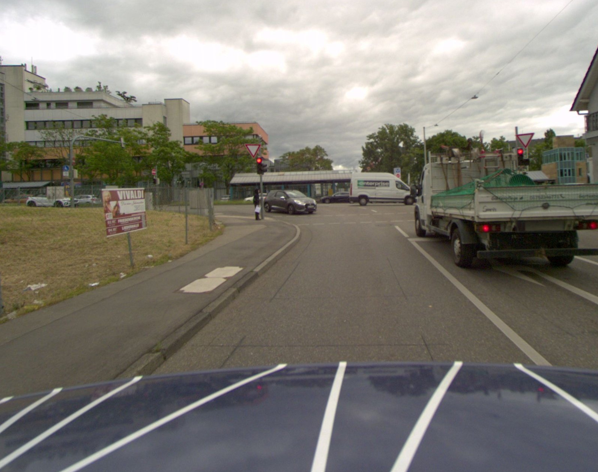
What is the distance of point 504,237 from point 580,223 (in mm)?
1059

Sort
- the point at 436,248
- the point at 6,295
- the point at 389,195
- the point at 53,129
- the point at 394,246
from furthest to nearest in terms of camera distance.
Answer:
the point at 53,129 → the point at 389,195 → the point at 394,246 → the point at 436,248 → the point at 6,295

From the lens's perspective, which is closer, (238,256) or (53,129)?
(238,256)

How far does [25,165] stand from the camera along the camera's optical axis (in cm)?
5938

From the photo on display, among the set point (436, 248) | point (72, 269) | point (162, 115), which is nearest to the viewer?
point (72, 269)

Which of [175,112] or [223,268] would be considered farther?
[175,112]

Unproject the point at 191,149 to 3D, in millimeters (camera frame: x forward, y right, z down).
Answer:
(67310, -20046, -16914)

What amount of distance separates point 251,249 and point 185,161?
52.6 m

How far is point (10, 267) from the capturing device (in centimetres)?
731

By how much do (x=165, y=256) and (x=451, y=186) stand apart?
7.11 m

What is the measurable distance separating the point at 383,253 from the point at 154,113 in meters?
67.8

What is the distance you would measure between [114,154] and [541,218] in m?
41.3

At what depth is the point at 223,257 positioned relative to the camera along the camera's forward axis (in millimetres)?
8584

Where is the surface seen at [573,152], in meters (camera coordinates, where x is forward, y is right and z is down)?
(51.97, 47.56, -14.20)

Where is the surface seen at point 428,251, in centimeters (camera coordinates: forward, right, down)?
(876, 346, 41)

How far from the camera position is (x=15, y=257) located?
7.94 meters

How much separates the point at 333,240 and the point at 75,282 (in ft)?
22.1

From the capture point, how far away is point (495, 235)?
4.76m

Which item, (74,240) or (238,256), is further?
(74,240)

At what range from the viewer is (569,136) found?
55176mm

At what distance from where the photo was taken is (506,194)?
24.4 feet

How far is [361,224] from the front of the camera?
51.2 feet

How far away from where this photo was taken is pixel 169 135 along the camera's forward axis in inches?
2218
